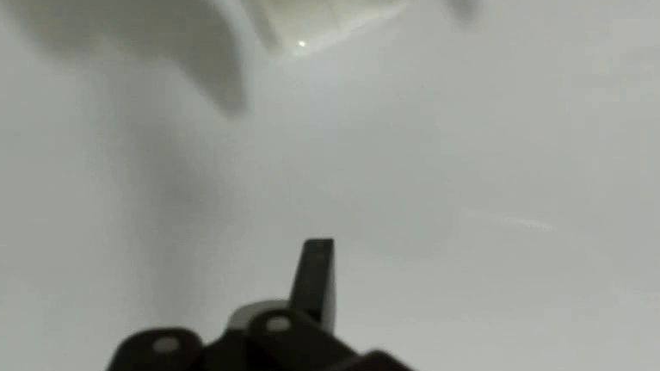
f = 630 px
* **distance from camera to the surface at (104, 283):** 197 millimeters
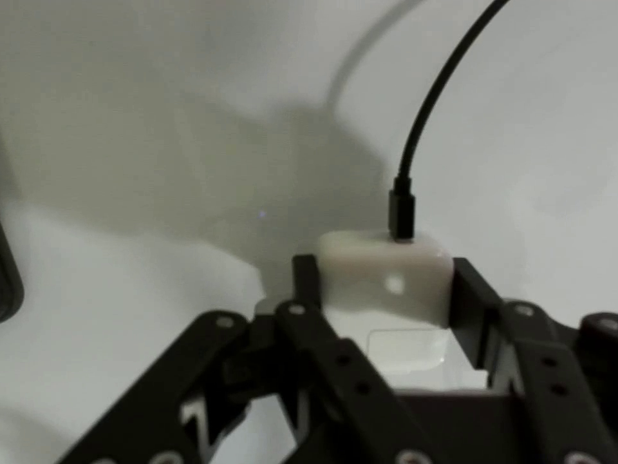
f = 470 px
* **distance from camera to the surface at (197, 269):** 189 millimeters
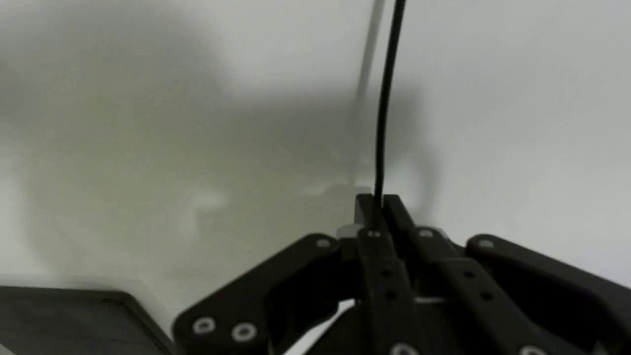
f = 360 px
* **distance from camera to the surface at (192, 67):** 179 millimeters
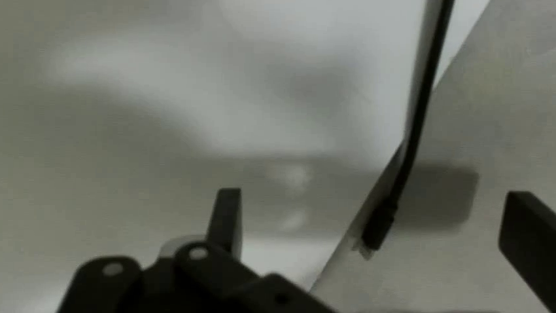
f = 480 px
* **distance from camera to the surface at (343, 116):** 162 millimeters
